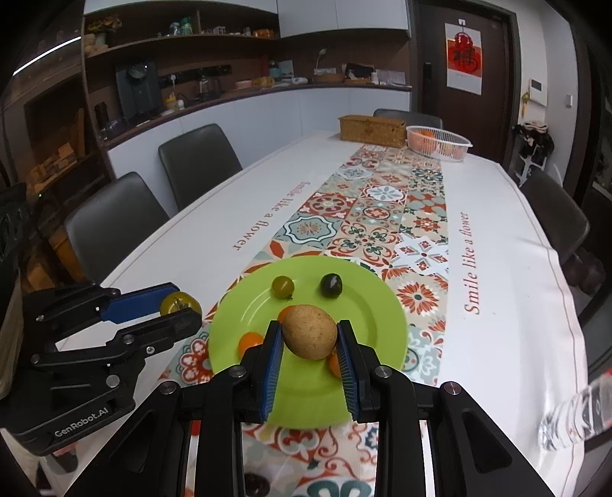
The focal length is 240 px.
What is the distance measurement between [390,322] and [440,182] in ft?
1.596

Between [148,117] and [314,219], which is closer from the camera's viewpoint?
[314,219]

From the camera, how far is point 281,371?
0.734ft

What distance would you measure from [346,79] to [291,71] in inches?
22.96

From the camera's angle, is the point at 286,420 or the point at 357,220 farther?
the point at 357,220

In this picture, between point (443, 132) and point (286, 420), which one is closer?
point (286, 420)

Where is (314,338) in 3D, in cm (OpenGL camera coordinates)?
(0.2, -3.3, -10.1)

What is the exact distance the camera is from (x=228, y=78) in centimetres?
134.1

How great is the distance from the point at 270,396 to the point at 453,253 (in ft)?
1.202

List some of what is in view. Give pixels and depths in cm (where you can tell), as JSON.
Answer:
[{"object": "plate", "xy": [367, 306], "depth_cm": 26.7}, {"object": "clear bottle", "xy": [574, 418]}, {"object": "dark fruit", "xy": [255, 486]}, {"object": "brown speckled round fruit", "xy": [310, 330], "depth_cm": 10.2}]

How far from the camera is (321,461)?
0.510 ft

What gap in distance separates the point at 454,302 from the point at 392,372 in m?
0.252

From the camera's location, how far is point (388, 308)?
0.830ft

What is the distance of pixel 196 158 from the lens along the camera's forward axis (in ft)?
2.948

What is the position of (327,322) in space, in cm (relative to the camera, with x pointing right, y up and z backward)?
(0.8, -2.7, -10.6)

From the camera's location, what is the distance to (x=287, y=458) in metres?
0.159

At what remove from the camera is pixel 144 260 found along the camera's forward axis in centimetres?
39.3

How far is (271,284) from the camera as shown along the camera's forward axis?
30.0 cm
